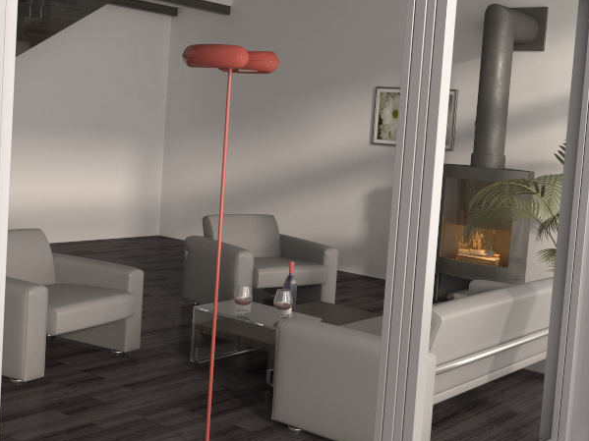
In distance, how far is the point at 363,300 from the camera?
7.63m

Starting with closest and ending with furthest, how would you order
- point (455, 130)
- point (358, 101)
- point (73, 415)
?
point (73, 415)
point (455, 130)
point (358, 101)

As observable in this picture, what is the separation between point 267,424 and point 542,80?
457 centimetres

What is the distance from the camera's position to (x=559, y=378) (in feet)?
13.5

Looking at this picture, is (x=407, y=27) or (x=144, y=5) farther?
(x=144, y=5)

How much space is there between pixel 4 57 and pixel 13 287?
11.0 ft

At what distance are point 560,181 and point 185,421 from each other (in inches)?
149

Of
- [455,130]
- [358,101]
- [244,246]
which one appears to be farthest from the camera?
[358,101]

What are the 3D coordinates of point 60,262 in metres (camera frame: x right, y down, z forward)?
(-1.48, 0.27, 5.61)

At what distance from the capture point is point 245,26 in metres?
9.83

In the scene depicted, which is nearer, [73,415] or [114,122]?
[73,415]

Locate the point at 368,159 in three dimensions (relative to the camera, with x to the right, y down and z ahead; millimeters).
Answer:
(751, -621, 8821)

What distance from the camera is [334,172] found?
29.9 feet

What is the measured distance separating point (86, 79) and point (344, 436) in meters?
6.79

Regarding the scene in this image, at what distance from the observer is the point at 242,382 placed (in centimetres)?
503

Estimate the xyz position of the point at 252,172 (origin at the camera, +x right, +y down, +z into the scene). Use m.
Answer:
(-0.47, -0.55, 9.85)

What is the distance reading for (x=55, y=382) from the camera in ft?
15.8

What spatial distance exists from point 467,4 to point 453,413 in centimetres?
459

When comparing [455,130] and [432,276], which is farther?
[455,130]

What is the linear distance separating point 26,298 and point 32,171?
16.5ft

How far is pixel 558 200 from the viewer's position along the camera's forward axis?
23.9 feet

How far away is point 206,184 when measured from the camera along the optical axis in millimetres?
10315

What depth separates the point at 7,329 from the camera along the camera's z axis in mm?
4728
